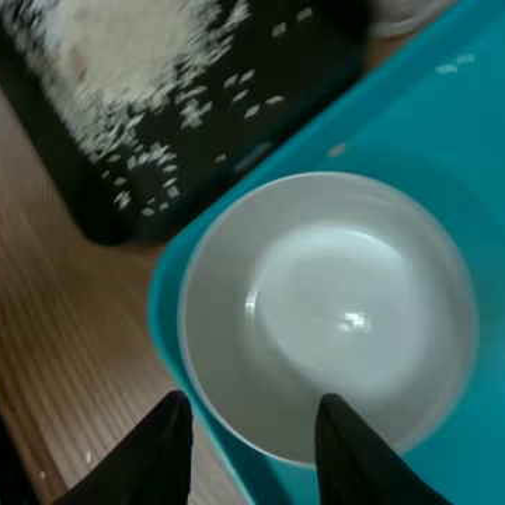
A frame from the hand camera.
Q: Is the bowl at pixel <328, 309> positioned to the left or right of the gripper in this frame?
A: right
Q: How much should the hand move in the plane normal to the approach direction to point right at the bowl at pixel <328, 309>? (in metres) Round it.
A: 0.04 metres to the right / 0.05 metres down
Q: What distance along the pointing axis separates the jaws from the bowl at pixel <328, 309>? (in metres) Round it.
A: 0.12 metres
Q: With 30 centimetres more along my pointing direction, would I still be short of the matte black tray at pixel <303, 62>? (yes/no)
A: no
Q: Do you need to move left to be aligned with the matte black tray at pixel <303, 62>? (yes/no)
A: no
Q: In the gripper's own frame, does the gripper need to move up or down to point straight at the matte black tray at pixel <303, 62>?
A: up
